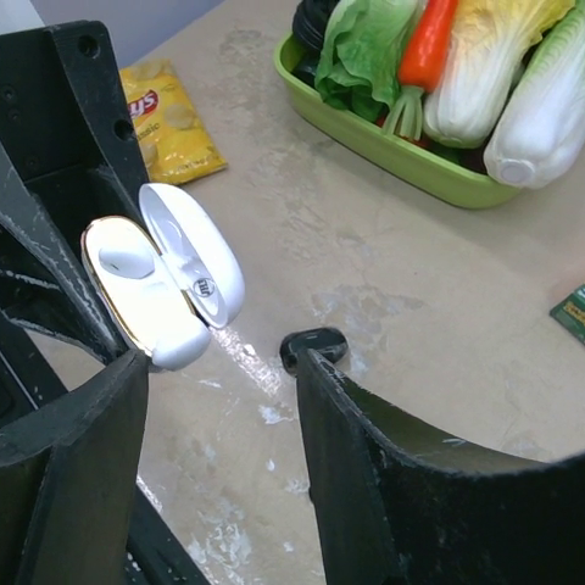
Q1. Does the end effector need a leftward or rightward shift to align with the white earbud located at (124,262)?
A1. Left.

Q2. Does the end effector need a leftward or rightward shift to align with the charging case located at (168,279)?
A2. Left.

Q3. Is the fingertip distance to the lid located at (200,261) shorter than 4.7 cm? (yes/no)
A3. Yes.

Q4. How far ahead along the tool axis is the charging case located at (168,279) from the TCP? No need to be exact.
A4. Roughly 0.02 m.

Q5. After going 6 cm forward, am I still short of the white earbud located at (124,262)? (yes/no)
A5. No.

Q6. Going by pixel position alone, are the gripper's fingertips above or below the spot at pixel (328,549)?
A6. Above.

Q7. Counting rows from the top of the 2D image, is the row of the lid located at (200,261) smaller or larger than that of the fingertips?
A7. Smaller.

